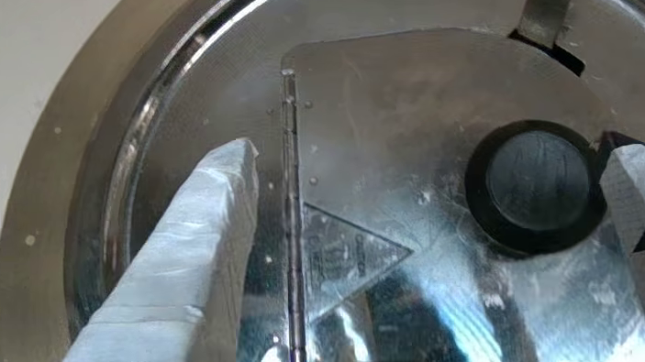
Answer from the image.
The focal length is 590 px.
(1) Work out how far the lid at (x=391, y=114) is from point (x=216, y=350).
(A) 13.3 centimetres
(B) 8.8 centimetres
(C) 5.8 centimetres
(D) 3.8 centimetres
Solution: A
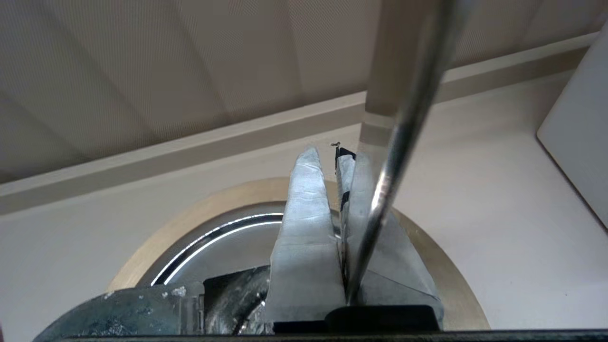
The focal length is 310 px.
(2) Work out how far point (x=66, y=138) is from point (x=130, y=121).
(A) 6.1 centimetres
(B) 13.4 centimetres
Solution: A
